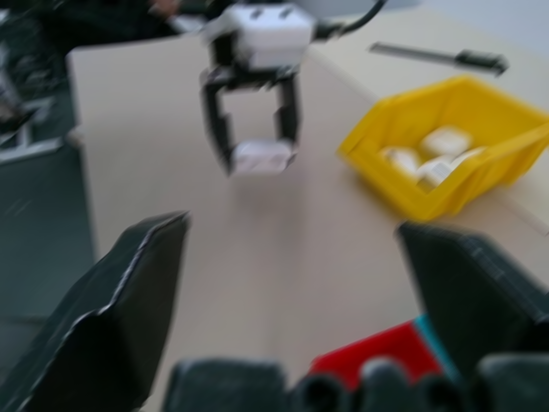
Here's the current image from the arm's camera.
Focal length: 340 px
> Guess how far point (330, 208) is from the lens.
Approximately 319 millimetres
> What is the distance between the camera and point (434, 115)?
Approximately 373 millimetres
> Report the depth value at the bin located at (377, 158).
Approximately 308 millimetres
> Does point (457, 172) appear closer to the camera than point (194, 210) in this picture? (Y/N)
Y
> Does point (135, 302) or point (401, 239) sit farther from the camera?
Point (401, 239)
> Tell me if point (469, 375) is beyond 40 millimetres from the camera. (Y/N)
Y
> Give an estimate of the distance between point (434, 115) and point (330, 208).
Approximately 170 millimetres
